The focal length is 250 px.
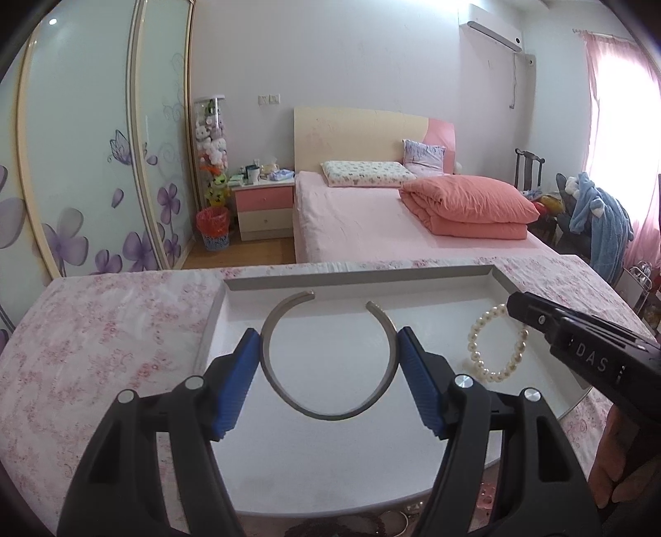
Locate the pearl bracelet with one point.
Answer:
[493,376]

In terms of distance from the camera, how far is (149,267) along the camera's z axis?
3.945 ft

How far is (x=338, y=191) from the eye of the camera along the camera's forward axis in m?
1.565

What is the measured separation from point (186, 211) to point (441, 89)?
246.8cm

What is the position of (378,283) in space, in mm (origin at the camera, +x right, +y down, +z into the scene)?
(51, 15, 264)

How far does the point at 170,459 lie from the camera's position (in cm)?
11.4

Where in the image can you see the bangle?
(330,413)

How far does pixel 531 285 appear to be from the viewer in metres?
0.297

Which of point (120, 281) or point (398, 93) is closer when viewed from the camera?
point (120, 281)

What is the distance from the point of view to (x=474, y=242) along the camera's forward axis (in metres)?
1.084

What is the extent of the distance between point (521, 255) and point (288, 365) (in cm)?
127.4

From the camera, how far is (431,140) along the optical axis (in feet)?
6.358

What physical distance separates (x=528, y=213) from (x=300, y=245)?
1237 mm

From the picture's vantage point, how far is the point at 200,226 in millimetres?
1681

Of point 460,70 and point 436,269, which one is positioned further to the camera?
point 460,70

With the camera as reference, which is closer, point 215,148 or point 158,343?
point 158,343

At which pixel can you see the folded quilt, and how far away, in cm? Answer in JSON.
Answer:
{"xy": [467, 206], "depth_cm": 101.2}

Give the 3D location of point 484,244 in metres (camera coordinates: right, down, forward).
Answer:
(0.758, -0.124, 1.077)

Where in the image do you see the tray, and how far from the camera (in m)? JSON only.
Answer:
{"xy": [355, 281], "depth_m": 0.260}

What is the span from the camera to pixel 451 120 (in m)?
1.913

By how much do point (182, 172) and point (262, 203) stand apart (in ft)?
2.326
